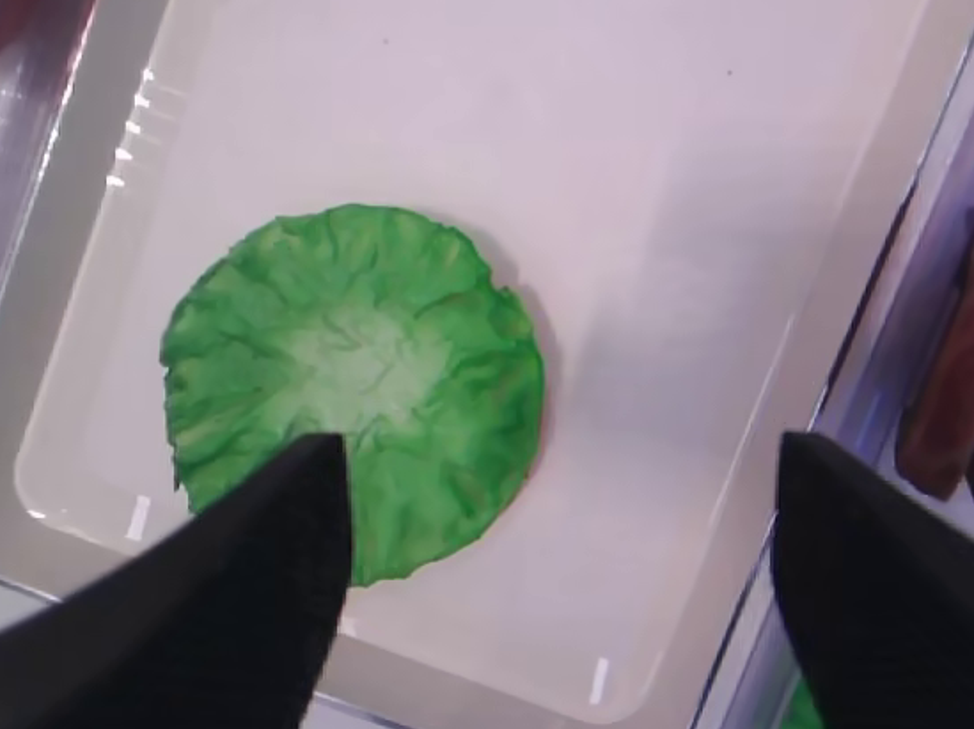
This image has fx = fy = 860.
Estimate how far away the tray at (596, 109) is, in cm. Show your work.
True size ≈ 25.4 cm
Opposite edges: (80, 85), (829, 366)
Apparent size = √((829 − 80)² + (366 − 85)²) = 800 px
Distance from the camera = focal length × true size / apparent size = 860 × 25.4 / 800 = 27.3 cm
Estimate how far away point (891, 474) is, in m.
0.29
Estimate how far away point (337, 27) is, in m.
0.28
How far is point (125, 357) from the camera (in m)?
0.29
